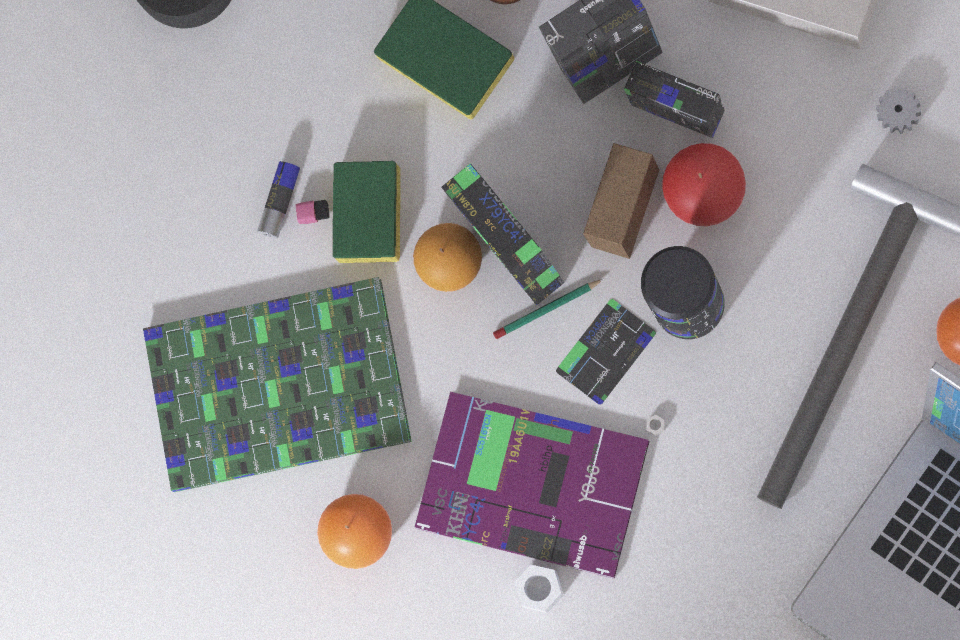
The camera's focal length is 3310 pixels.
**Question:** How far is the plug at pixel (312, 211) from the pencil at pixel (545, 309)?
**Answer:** 0.24 m.

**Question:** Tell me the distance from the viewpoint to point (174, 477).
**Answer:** 3.09 m.

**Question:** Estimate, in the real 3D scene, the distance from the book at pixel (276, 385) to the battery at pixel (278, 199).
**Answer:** 0.18 m.

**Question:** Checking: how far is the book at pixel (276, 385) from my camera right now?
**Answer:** 3.09 m.

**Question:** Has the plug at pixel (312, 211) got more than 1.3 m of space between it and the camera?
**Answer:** Yes.

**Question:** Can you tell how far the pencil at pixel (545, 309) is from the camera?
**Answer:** 3.07 m.

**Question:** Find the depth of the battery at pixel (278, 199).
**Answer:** 3.11 m.

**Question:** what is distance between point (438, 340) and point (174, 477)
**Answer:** 0.28 m.

